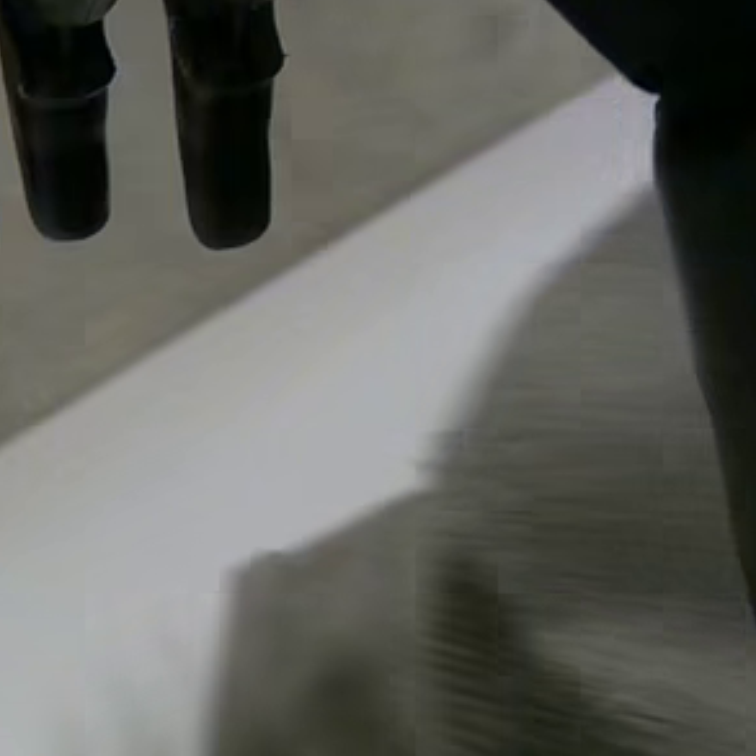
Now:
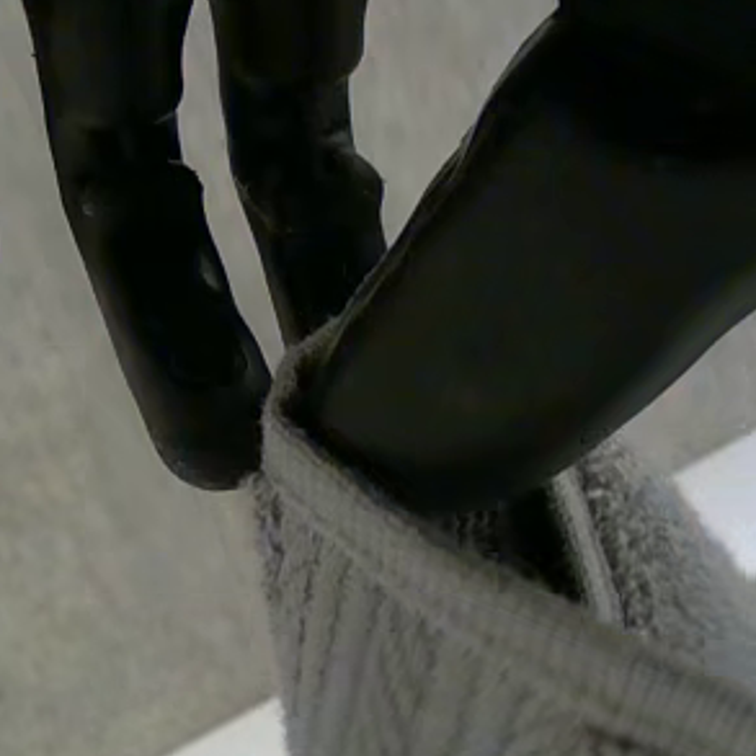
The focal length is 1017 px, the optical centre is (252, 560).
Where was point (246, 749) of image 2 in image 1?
[217, 353]
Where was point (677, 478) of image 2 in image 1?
hidden
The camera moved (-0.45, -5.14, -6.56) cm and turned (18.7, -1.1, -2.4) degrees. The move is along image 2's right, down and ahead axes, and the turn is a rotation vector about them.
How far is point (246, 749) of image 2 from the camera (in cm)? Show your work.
Match in image 1: (217, 353)
Lens distortion: small
Corrected for the turn = (217, 353) rotated by (-18.7, 1.1, 2.4) degrees = (239, 687)
Shift in y = 687 - 749 = -62 px
Pixels from centre = 687 - 560 = 127 px
Depth = (focal length × move down - pixels from centre × move ahead) / shift = (1017 × (-5.14) - 127 × (-6.56)) / (-62) = (-5227.38 - (-833.12)) / (-62) = -4394.26 / (-62) = 70.9 cm
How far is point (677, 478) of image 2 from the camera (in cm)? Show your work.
Match in image 1: hidden, so can't triangulate
Estimated depth ≈ 87.2 cm
